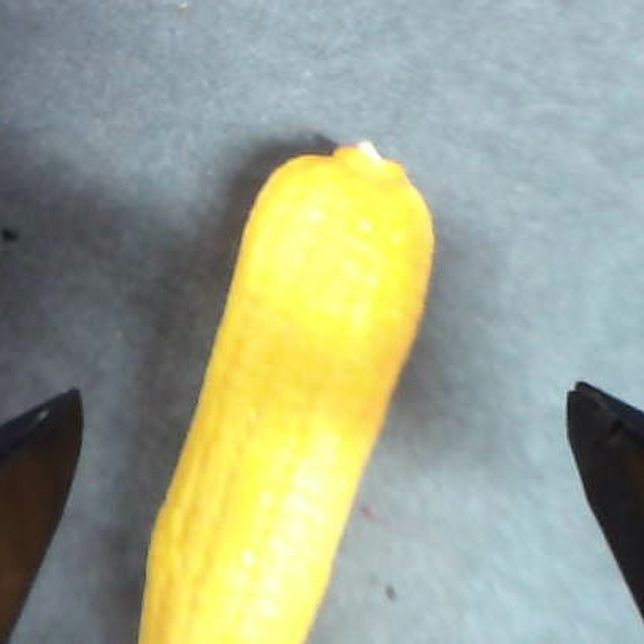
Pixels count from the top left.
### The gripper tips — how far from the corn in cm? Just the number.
1.1

